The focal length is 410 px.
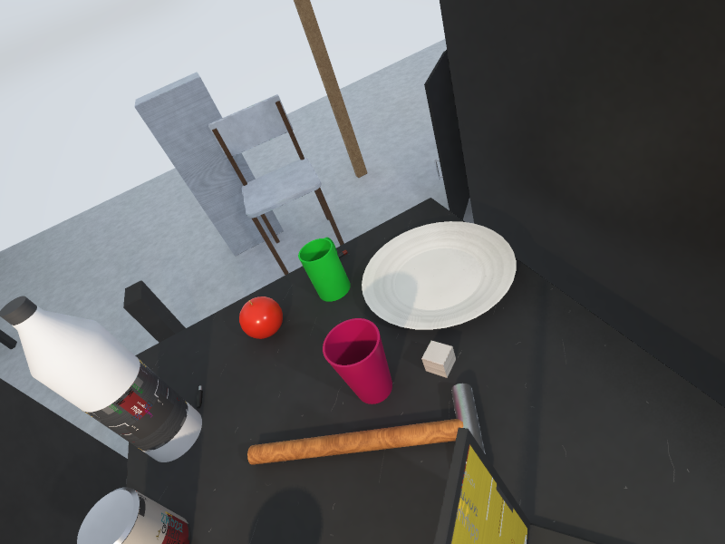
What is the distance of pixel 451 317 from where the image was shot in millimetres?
632

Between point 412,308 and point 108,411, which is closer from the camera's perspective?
point 108,411

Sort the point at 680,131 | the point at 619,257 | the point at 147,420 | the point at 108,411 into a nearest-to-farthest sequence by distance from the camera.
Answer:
the point at 680,131 < the point at 108,411 < the point at 147,420 < the point at 619,257

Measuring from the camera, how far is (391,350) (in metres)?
0.64

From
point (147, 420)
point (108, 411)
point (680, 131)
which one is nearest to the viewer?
point (680, 131)

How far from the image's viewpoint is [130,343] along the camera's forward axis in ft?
7.97

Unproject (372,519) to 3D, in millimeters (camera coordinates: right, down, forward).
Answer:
(11, 288, 473)

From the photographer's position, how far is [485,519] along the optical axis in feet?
1.05

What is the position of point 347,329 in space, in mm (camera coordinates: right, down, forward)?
(-21, 80, 566)

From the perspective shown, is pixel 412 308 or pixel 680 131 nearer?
pixel 680 131

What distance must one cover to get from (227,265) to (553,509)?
2.58 m

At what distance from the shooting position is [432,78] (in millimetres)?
1748

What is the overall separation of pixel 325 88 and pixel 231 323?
7.419 ft

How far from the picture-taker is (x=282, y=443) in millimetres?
552

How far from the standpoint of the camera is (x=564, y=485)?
1.441ft

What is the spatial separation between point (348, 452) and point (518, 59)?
2.030ft

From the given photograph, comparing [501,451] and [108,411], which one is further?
[108,411]

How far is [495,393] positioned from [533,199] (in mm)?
395

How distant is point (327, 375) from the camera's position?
643 millimetres

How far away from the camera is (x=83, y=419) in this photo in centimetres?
208.1

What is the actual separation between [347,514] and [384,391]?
0.514 ft

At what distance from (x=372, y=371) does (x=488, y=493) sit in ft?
0.72

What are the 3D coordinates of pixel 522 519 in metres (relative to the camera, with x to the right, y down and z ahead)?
(0.156, 0.242, 0.396)
